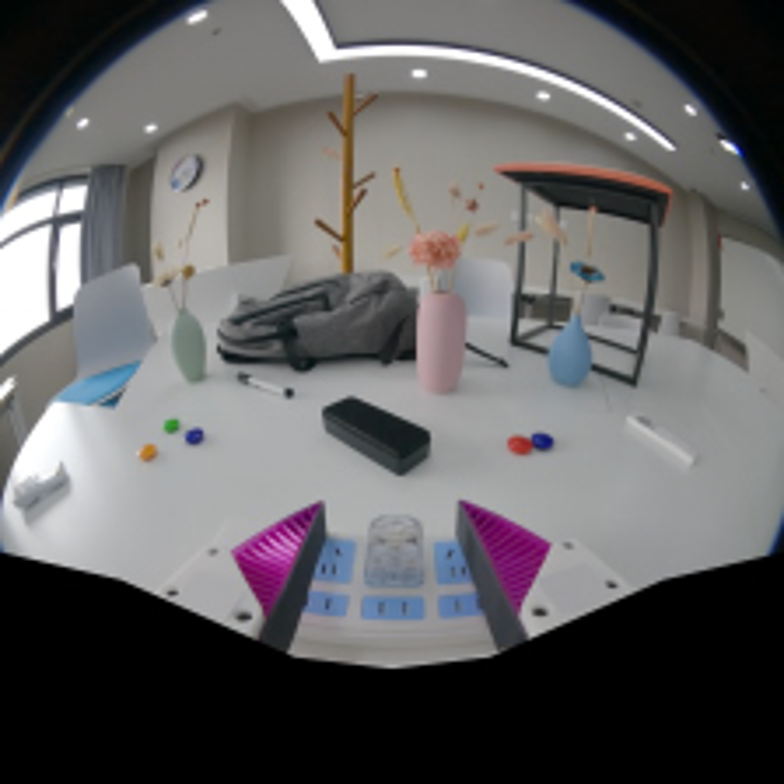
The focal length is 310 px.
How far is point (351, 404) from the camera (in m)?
0.379
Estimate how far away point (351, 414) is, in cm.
35.7
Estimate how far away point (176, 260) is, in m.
2.071
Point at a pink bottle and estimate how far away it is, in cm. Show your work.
Location: (442, 316)
Endpoints: (441, 295), (441, 390)
Size in pixels = 390 - 295 = 95 px
Real size ≈ 14.6 cm
Distance from the camera = focal length * real size / size in pixels = 310 * 14.6 / 95 = 47.6 cm
